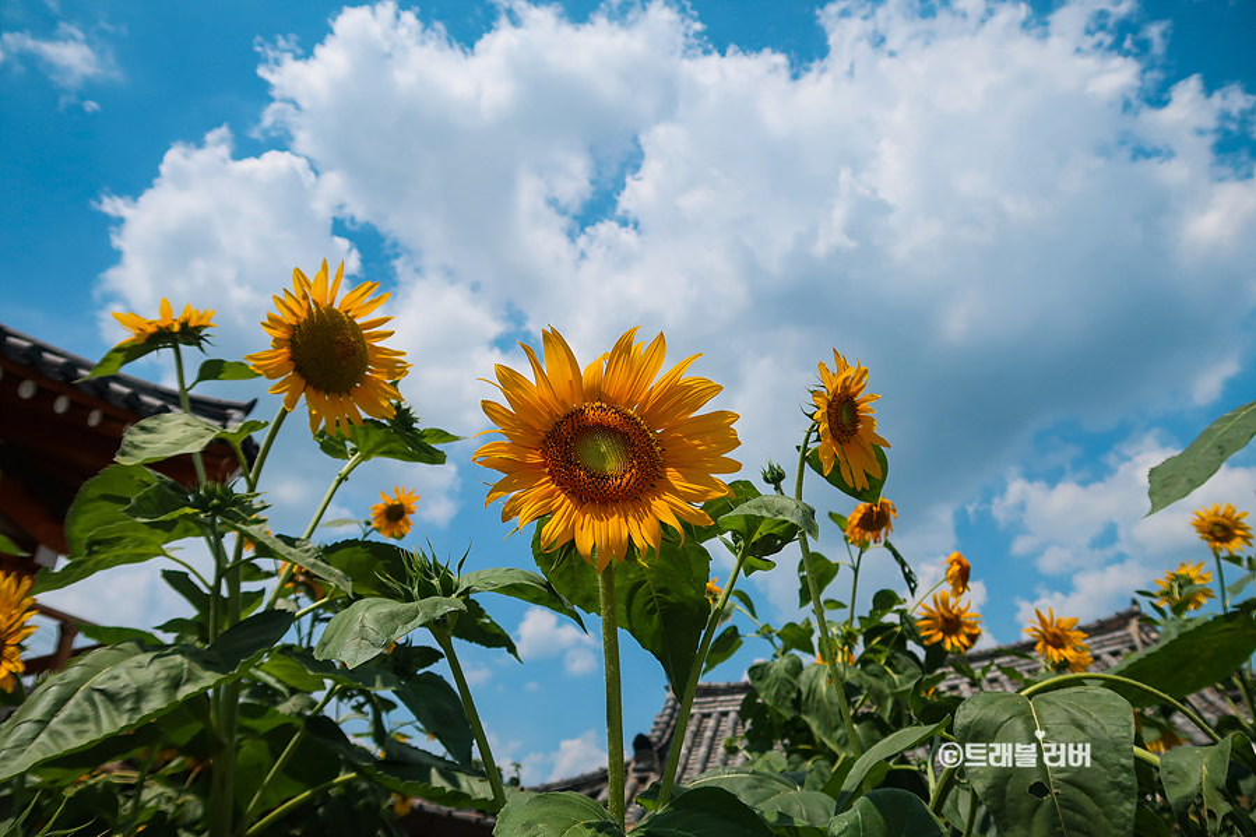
object width the sunflower at [608, 446] - 192 mm
estimated depth of the large green leaf at [377, 626] - 583 mm
more distant of the sunflower center disc at [601, 454] / the sunflower stem at [819, 607] - the sunflower stem
d(the sunflower at [608, 446], the large green leaf at [377, 626]) - 225 mm
the sunflower center disc at [601, 454] est. width - 98 mm
